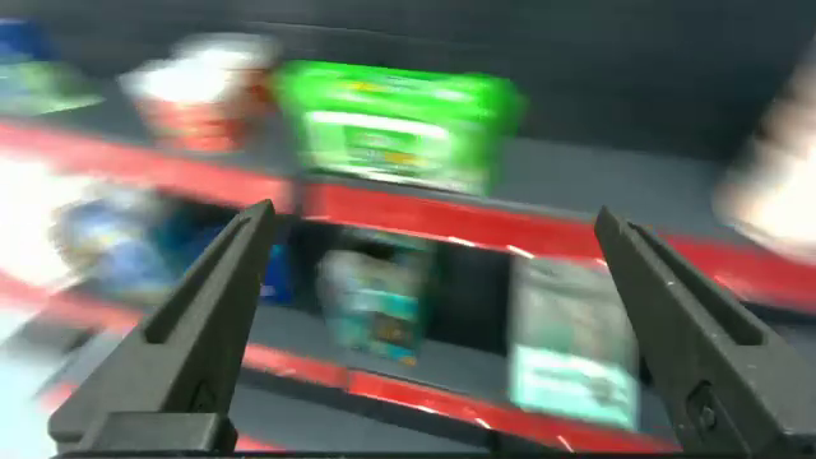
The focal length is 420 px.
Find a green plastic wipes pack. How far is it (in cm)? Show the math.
Pixel: (403, 126)
Opposite edges: (391, 182), (400, 70)
Size in the image = √((400 - 391)² + (182 - 70)²) = 112 px
Physical size ≈ 10.4 cm
Depth = focal length × physical size / size in the image = 420 × 10.4 / 112 = 39.0 cm
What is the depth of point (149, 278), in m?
0.712
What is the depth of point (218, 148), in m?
0.445
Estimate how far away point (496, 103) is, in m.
0.360
